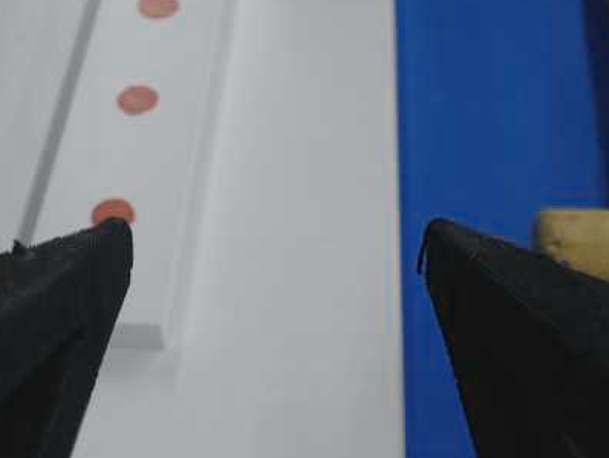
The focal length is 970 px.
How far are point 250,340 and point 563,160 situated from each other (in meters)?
0.158

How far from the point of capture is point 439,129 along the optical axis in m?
0.429

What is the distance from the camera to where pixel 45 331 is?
0.410 feet

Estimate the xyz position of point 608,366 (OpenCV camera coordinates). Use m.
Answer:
(0.029, 0.013, 0.096)

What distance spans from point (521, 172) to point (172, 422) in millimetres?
180

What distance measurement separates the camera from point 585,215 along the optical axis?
360 mm

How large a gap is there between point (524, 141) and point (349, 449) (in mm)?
164

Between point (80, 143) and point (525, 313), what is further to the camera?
point (80, 143)

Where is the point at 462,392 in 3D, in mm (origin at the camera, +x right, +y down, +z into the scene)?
(23, 24, 146)

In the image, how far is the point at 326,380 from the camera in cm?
35.2

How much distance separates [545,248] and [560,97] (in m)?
0.108

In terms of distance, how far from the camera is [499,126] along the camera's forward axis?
0.430m

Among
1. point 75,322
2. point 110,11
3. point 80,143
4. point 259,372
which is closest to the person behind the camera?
point 75,322

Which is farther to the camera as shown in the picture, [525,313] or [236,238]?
[236,238]

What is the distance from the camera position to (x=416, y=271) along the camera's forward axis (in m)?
0.380

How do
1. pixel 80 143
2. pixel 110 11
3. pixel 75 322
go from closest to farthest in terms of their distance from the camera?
pixel 75 322, pixel 80 143, pixel 110 11

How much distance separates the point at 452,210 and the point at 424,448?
0.106 metres

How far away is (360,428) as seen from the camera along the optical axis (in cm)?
34.1

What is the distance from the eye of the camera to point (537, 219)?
0.370 metres

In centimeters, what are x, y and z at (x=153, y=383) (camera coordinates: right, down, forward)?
(-5.4, 5.6, 35.1)

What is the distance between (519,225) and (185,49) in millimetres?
165

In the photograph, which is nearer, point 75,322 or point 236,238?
point 75,322

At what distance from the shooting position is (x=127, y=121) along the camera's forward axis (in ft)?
1.334
